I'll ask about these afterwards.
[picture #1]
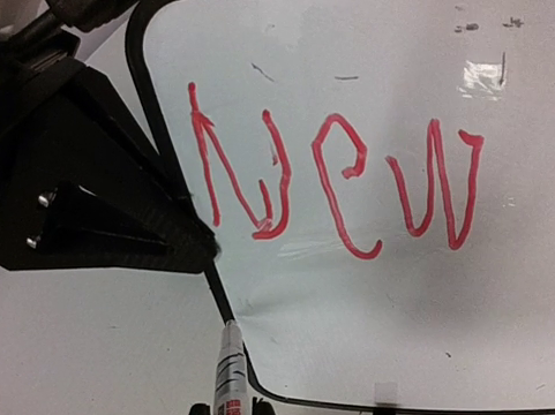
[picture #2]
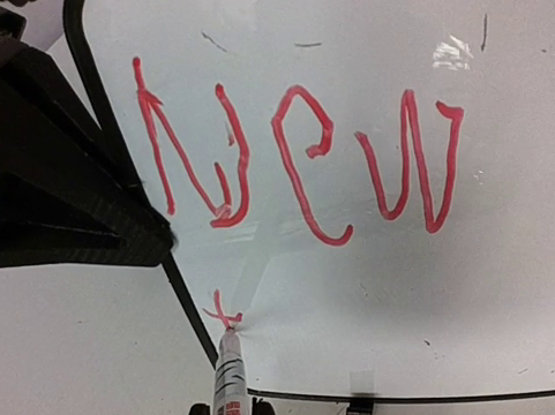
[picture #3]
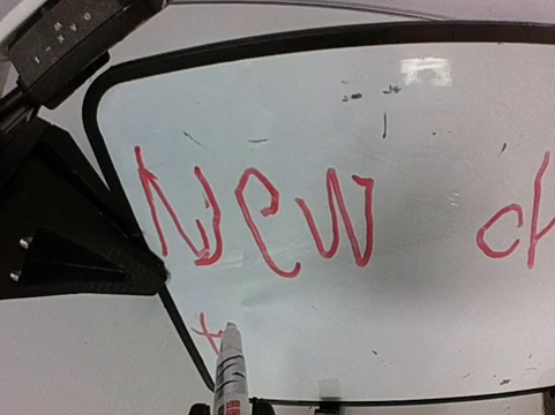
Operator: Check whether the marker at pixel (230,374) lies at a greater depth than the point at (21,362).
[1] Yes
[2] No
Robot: 2
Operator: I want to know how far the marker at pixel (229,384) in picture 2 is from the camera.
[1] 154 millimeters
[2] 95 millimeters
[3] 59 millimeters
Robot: 2
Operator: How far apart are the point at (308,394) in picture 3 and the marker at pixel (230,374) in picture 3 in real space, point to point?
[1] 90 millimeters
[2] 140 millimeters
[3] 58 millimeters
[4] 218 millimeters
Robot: 2
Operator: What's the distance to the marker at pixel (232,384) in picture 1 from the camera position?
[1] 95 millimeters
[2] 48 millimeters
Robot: 1
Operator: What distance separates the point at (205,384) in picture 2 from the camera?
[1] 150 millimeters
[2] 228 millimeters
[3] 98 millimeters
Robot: 2
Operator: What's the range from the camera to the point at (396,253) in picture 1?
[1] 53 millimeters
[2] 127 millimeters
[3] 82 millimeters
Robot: 2
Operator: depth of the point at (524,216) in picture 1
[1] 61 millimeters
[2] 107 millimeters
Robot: 2
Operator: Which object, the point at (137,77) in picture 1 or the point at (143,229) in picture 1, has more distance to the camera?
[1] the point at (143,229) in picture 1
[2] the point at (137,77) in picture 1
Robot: 1
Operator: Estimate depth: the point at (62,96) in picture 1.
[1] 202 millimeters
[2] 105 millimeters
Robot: 2
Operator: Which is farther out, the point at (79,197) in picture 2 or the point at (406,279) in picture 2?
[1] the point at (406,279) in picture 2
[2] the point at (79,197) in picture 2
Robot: 1
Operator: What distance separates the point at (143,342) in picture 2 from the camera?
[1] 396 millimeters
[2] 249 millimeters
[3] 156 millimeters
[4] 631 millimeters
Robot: 2
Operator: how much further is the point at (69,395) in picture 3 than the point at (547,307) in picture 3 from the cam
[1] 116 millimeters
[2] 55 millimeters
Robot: 1
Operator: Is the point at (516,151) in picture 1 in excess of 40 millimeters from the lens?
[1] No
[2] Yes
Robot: 2
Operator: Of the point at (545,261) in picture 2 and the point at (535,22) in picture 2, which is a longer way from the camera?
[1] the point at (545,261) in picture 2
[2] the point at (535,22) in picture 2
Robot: 1
